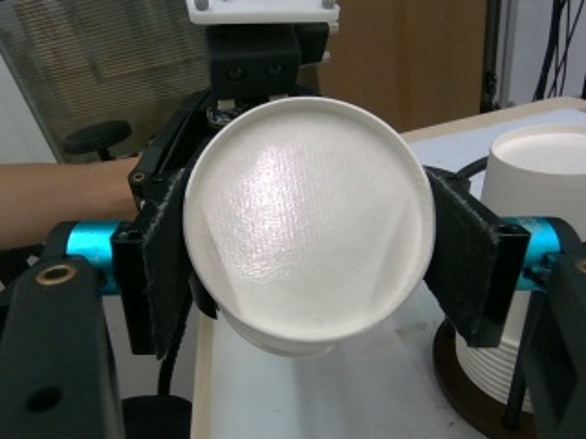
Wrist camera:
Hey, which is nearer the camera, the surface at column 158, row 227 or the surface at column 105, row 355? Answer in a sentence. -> It looks like the surface at column 105, row 355 is nearer.
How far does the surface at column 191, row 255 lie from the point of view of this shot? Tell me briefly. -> Roughly 9.3 centimetres from the viewpoint.
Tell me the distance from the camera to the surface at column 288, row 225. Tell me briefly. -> The surface at column 288, row 225 sits about 9.9 centimetres away.
